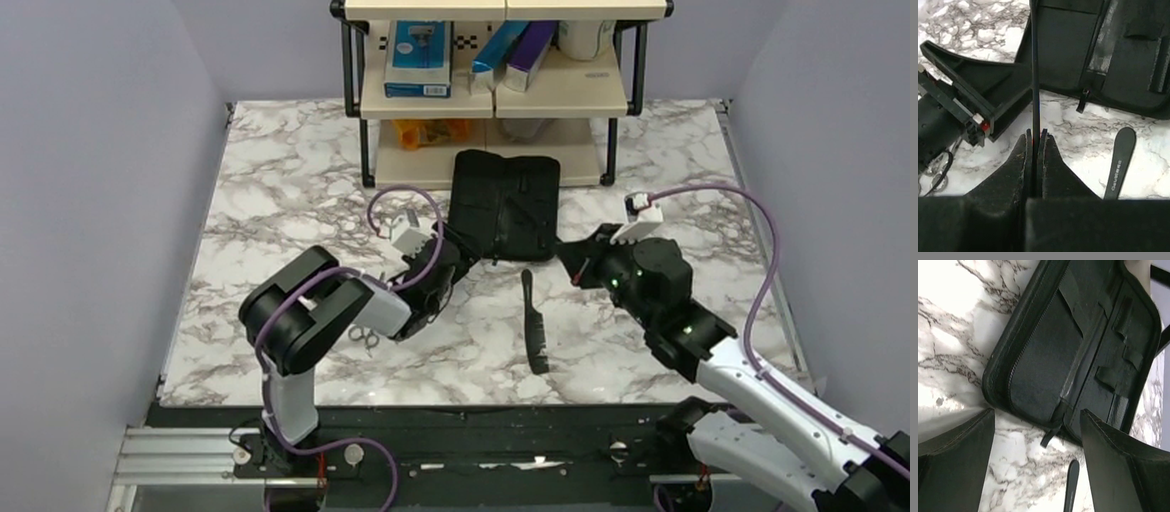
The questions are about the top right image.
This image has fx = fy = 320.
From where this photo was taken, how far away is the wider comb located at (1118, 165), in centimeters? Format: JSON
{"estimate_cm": 31.7}

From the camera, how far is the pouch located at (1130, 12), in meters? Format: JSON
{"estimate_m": 0.329}

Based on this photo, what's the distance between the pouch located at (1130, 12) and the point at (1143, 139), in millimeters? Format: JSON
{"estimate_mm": 136}

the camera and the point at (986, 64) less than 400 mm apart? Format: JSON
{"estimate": true}

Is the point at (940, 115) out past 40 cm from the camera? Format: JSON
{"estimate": false}

